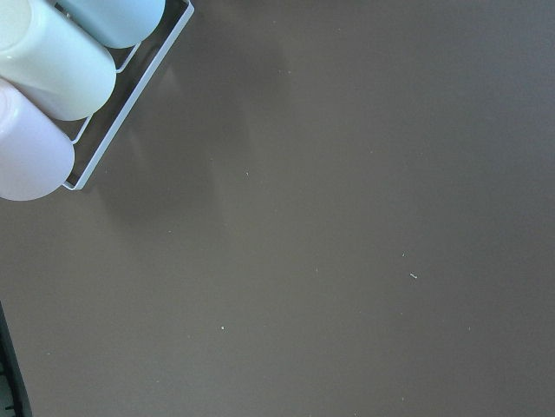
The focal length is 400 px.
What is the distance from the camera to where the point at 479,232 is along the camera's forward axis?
40.8 cm

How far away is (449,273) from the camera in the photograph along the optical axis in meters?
0.41

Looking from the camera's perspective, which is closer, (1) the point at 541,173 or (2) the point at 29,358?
(1) the point at 541,173

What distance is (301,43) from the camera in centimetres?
40.7

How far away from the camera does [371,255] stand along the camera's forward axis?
41.6cm

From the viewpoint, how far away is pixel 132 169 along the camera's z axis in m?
0.43

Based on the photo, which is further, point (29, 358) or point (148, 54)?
point (29, 358)

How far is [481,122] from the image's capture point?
401 millimetres

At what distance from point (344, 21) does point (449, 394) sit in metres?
0.40

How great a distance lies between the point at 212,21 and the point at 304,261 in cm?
26.3

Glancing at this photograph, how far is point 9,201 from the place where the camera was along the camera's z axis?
43.9cm

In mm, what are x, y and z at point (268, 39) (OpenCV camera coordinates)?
(-10, -174, 409)

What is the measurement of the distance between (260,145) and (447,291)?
0.24 meters

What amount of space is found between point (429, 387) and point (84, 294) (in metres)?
0.38

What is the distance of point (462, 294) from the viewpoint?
0.41 m

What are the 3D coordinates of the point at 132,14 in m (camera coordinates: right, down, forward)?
(-0.111, -0.150, 0.308)

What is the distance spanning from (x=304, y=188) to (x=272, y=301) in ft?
0.41

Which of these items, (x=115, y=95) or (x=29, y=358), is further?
(x=29, y=358)

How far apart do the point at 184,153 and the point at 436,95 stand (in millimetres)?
263

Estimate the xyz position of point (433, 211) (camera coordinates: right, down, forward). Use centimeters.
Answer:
(15.8, 0.1, 41.0)

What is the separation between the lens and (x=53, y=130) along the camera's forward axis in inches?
12.64
